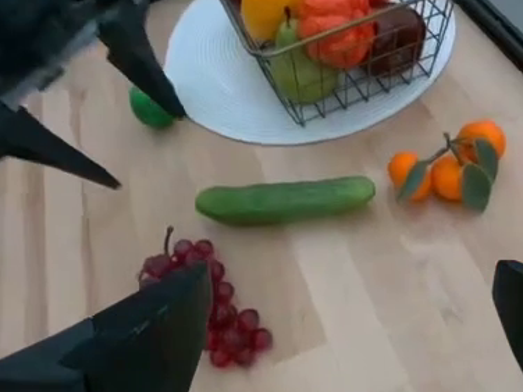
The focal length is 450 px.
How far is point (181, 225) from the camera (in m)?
0.44
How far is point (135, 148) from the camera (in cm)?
50.9
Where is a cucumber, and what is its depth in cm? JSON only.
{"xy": [267, 203], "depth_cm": 40.4}
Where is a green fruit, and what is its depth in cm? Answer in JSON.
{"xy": [303, 78], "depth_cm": 46.0}
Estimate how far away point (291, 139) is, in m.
0.48
